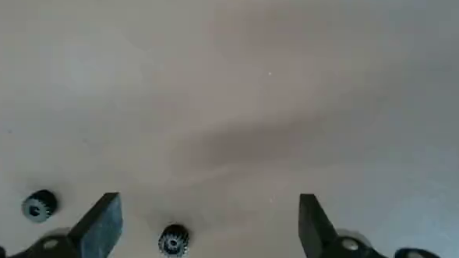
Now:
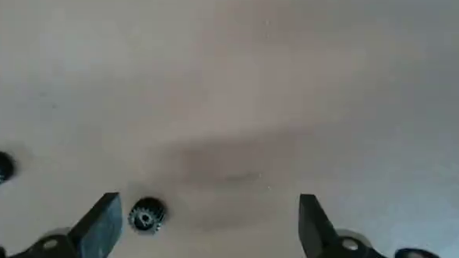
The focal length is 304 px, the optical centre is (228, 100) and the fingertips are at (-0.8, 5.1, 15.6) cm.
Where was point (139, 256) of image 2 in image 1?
out of view
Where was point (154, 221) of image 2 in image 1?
[181, 245]
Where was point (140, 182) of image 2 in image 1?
[166, 209]
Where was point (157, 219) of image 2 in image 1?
[184, 243]
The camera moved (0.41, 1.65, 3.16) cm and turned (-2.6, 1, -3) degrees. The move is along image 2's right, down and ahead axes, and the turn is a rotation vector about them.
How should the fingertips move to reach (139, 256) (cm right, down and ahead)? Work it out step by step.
Match in image 1: out of view, so can't triangulate
Depth by eye ≈ 21.1 cm
Right of the camera ≈ -6.3 cm
Down from the camera ≈ 11.0 cm
From the fingertips = (right, down, depth) - fingertips = (-6.3, 11.0, 21.1) - (-0.8, 5.1, 15.6) = (-5.5, 5.9, 5.5) cm
Would closing now pinch that exact spot? no
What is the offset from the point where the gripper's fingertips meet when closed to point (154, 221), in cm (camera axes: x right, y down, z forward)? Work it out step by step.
Match in image 1: (181, 245)
Lens distortion: small
With the camera's turn undone = (181, 245) rotated by (2.6, -1, 3) degrees = (170, 226)
Shift in x = 170 - 154 = 16 px
Pixels from centre = 170 - 228 = -58 px
Depth = (focal length × move right - pixels from centre × move ahead) / shift = (304 × 0.41 - (-58) × 3.16) / 16 = (124.64 - (-183.28)) / 16 = 307.92 / 16 = 19.2 cm
Right of the camera ≈ -4.7 cm
Down from the camera ≈ 7.8 cm
From the fingertips = (right, down, depth) - fingertips = (-4.7, 7.8, 19.2) - (-0.8, 5.1, 15.6) = (-3.9, 2.7, 3.6) cm
Would closing now pinch that exact spot? no
